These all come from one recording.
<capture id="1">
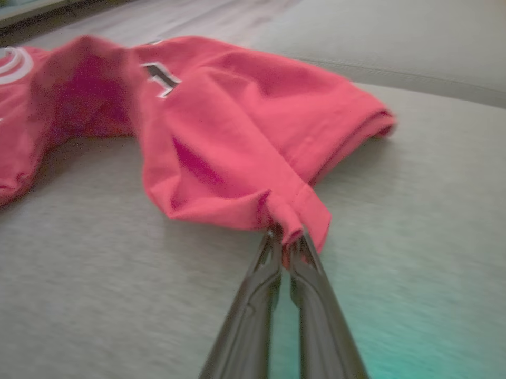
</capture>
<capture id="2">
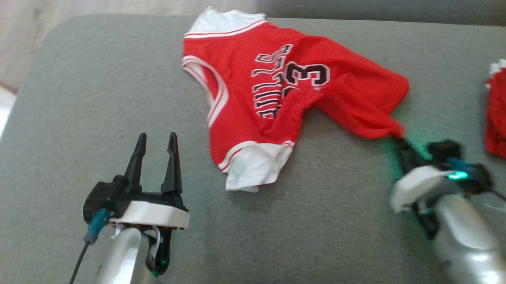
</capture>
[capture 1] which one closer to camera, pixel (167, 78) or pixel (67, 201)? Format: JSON {"answer": "pixel (67, 201)"}
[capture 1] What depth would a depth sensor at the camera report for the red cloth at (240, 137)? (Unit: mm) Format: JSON {"answer_mm": 137}
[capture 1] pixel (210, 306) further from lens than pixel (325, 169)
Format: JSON {"answer": false}
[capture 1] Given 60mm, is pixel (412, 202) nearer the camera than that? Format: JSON {"answer": false}
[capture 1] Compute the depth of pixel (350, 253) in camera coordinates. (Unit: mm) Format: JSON {"answer_mm": 112}
